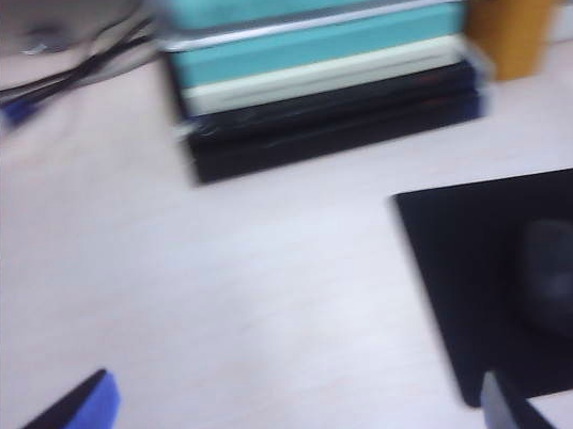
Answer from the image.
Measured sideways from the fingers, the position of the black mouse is 6.2 inches right.
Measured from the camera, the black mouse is 13.1 inches away.
